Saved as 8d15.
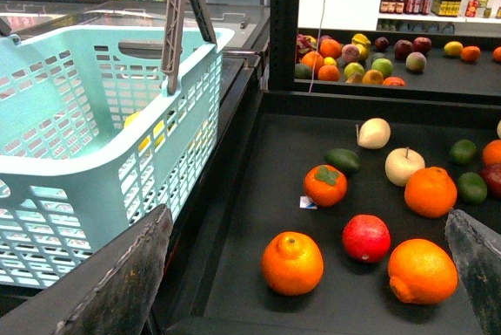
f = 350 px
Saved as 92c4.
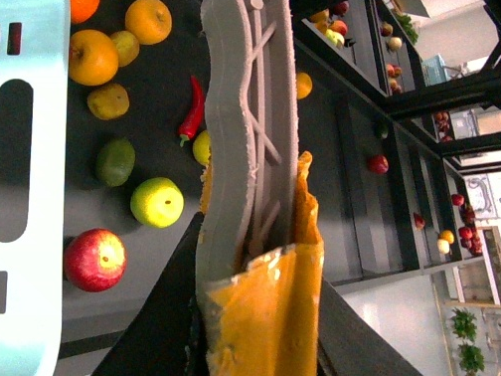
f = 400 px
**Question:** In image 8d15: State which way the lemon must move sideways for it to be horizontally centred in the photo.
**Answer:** Left

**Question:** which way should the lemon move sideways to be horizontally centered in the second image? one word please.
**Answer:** Right

